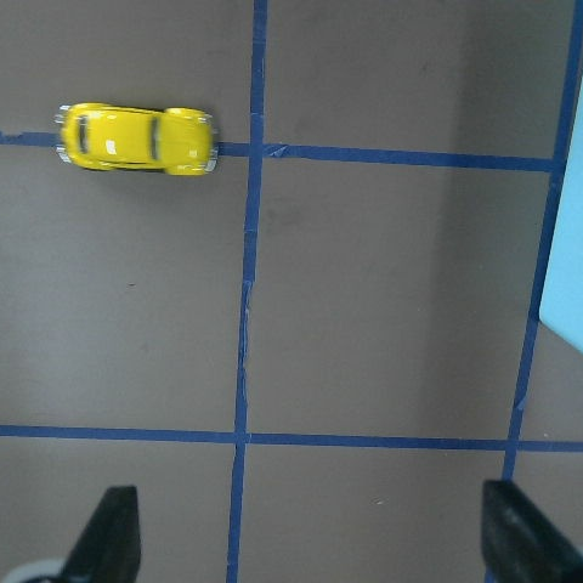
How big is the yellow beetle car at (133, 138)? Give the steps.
Actual size ≈ 11.2 cm
Edge pixels: (60, 134), (214, 143)
Size in pixels = sqrt((214 - 60)^2 + (143 - 134)^2) = 154 px
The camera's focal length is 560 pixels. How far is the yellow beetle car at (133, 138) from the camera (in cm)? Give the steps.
Depth = focal length * actual size / size in pixels = 560 * 11.2 / 154 = 40.7 cm
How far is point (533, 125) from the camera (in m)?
0.43
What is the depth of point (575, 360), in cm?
48.0
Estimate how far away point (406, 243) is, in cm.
45.3
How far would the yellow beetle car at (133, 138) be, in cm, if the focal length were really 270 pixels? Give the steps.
Depth = focal length * actual size / size in pixels = 270 * 11.2 / 154 = 19.6 cm
